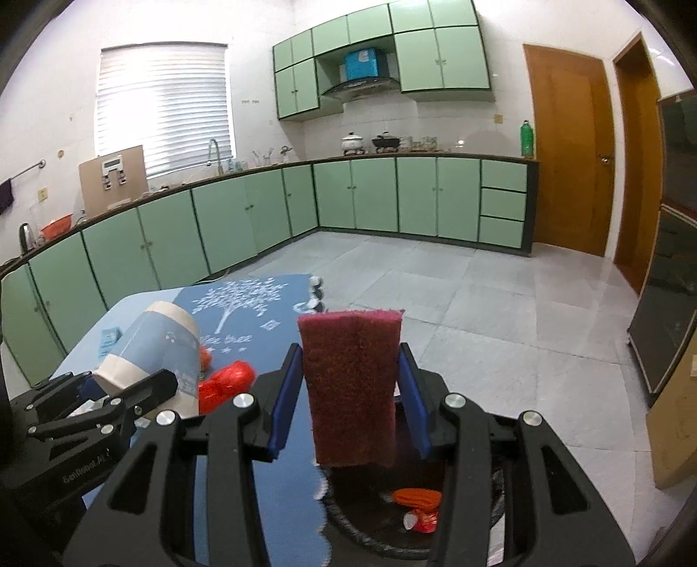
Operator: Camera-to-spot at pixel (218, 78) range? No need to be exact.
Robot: approximately 1.8 metres
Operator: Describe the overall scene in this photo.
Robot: A robot with black grippers is working in a kitchen with green cabinets, white walls and a grey tiled floor. One gripper holds a reddish cloth over a dark bin, and another holds a cup-shaped object above a table with a blue cover. A window with closed blinds is on the left, and wooden doors are on the right.
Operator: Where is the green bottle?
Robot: The green bottle is on the countertop, at its right end near a wooden door.
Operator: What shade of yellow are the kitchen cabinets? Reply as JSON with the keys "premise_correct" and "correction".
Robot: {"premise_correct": false, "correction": "The kitchen cabinets are light green, not yellow."}
